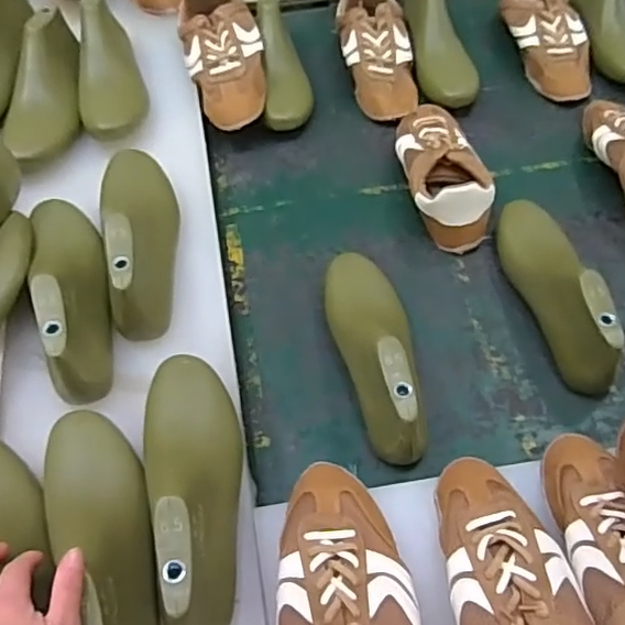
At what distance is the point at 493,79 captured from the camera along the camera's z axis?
1.018 meters

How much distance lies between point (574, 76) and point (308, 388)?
61.2 centimetres

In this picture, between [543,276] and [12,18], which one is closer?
[543,276]

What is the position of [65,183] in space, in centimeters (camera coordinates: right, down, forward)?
(-29.5, -14.7, 81.0)

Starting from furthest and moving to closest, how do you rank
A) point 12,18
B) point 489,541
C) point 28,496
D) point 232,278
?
point 12,18, point 232,278, point 28,496, point 489,541

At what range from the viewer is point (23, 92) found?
86.4 cm

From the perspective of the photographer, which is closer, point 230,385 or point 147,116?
point 230,385

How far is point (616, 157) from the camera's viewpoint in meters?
0.799

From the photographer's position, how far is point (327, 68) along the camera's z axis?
1.034 meters

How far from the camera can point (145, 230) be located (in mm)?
670

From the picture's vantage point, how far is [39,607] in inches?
15.96

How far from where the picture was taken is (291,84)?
0.944m

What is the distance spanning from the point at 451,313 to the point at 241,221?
287 millimetres

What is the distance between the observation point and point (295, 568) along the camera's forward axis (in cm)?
47.3

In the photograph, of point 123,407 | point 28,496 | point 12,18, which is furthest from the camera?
point 12,18

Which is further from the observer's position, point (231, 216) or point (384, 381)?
point (231, 216)

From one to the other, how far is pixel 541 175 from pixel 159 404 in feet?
1.912

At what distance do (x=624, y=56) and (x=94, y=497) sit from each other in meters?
0.915

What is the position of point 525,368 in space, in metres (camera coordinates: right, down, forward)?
(0.228, 0.064, 0.684)

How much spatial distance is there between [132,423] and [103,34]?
56.1 cm

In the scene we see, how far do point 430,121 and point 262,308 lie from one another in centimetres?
34.0

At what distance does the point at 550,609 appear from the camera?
429mm

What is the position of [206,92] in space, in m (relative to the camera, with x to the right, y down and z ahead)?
(-0.139, -0.280, 0.908)
